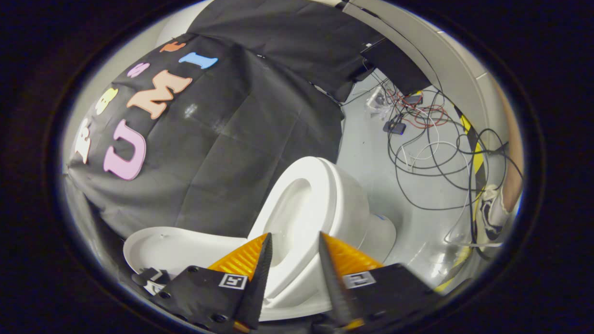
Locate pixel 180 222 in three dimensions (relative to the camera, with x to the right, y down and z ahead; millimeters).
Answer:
(-531, 279, 529)

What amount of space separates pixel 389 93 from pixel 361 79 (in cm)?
44.2

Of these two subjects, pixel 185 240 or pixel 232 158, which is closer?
pixel 185 240

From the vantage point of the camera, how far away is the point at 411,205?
1.286ft

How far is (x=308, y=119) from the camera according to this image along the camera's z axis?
0.97m

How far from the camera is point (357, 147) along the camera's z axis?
2.574ft

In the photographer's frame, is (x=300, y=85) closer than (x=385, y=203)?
No

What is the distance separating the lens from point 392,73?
0.45 metres

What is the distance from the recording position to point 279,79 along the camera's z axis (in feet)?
2.91

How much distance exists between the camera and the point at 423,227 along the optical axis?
318 mm

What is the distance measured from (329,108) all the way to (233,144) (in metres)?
0.76

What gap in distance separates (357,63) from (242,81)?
2.762ft

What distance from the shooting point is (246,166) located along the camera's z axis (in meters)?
0.74

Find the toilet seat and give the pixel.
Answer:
[298, 211]

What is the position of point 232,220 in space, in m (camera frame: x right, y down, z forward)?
(-0.308, 0.286, 0.662)

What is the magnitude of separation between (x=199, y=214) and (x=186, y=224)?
0.308 ft

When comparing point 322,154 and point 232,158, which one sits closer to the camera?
point 232,158

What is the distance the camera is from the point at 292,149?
2.918 feet
